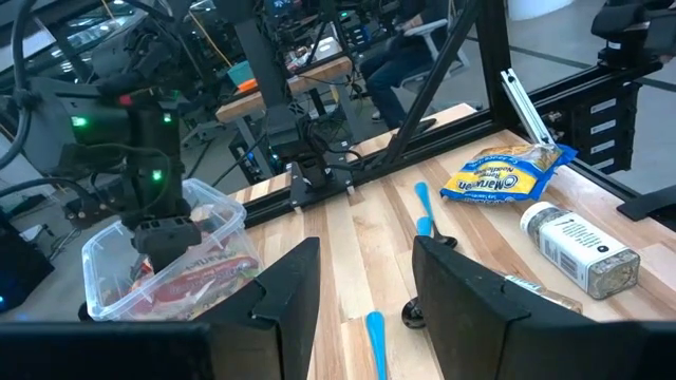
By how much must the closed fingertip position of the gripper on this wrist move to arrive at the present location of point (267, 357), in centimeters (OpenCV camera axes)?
(-2.1, 0.6, -5.8)

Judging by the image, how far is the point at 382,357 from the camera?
1.148 feet

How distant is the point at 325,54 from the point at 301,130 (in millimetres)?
1507

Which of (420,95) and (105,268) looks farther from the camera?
(420,95)

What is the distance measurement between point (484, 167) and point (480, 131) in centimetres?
17.5

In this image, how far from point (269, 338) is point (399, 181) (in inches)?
23.00

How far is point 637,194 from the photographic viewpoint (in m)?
0.399

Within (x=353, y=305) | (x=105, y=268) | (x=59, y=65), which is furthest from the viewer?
(x=59, y=65)

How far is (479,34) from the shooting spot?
553 millimetres

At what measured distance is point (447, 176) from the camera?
1.891 ft

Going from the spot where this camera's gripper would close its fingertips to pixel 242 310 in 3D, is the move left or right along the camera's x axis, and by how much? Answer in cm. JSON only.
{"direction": "left", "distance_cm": 2.7}

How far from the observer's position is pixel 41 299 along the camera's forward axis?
2.739m

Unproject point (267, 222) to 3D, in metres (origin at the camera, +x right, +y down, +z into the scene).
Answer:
(-0.142, 0.057, 0.674)

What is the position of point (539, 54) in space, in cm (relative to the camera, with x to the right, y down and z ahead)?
(179.3, -125.4, 305.5)

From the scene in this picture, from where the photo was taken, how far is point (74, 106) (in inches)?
11.32

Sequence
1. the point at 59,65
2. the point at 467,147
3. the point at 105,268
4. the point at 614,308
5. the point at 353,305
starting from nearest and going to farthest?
the point at 614,308 < the point at 353,305 < the point at 105,268 < the point at 467,147 < the point at 59,65

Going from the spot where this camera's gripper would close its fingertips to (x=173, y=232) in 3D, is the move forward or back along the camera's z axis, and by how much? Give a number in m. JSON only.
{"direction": "forward", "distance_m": 0.236}

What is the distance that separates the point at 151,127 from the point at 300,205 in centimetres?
33.7

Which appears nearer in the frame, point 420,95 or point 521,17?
point 420,95

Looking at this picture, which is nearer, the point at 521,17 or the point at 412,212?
the point at 412,212

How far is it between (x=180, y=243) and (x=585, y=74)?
2.463ft

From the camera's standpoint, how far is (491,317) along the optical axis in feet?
0.202

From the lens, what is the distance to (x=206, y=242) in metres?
0.378

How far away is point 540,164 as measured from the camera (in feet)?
1.453

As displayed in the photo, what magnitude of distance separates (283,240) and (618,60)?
2.243 ft

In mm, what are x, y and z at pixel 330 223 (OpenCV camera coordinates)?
(-17, 51, 592)

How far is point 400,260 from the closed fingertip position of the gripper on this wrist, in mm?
362
